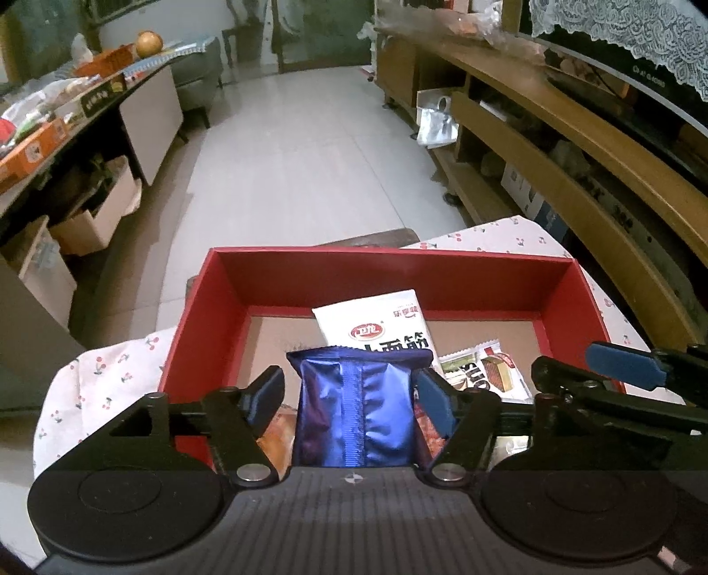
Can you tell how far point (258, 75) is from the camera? 1922 mm.
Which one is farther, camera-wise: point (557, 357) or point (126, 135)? Point (126, 135).
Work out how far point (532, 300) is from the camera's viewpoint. 253 mm.
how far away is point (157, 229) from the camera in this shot 812 mm.
